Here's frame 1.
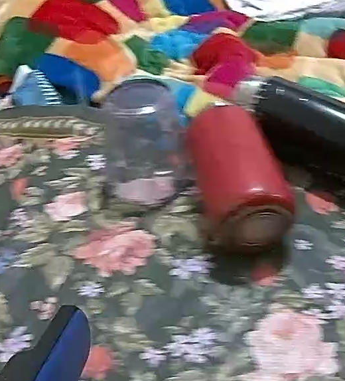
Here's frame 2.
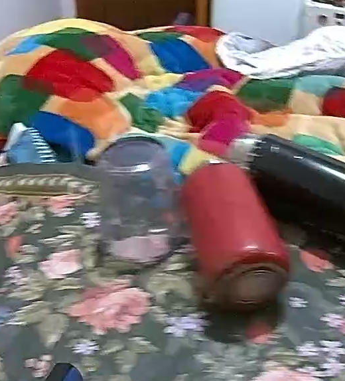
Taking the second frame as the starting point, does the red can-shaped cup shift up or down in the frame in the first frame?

up

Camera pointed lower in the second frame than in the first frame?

no

